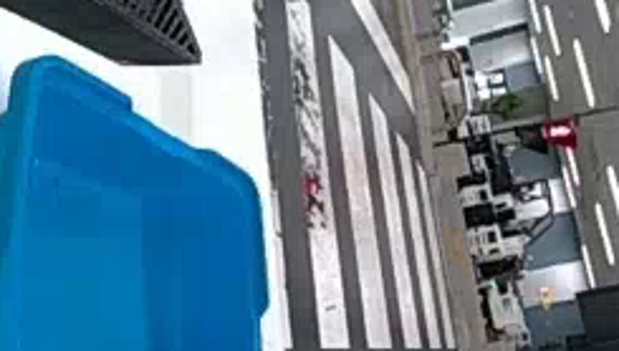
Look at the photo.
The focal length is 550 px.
### Compared with the spot at [461, 157], is the spot at [334, 175] closer to the camera?
a. Yes b. No
a. Yes

### How far is the spot at [420, 261] to the spot at [365, 304]?
a. 8.60 m b. 4.18 m c. 2.04 m d. 17.67 m
c. 2.04 m

### What's the distance from my viewpoint to the spot at [24, 66]?
a. 0.69 m b. 0.31 m c. 0.14 m
b. 0.31 m

### Depth to the spot at [448, 263], please.
a. 4.58 m b. 7.08 m
b. 7.08 m

### The spot at [365, 304] closer than 1 m to the lens?
a. Yes b. No
b. No

